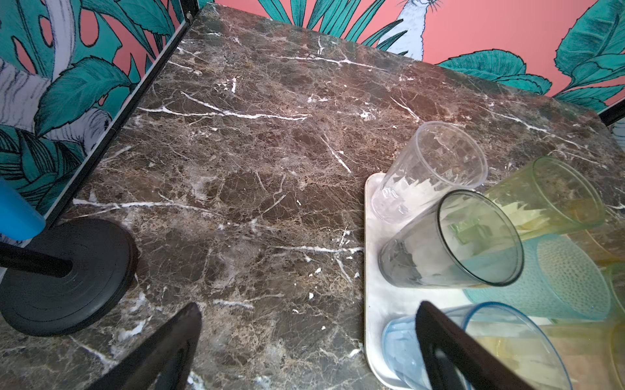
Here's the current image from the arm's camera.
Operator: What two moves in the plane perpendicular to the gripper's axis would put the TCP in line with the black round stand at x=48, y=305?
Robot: left by 25.6 centimetres, then down by 10.7 centimetres
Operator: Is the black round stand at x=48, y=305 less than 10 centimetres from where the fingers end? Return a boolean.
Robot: false
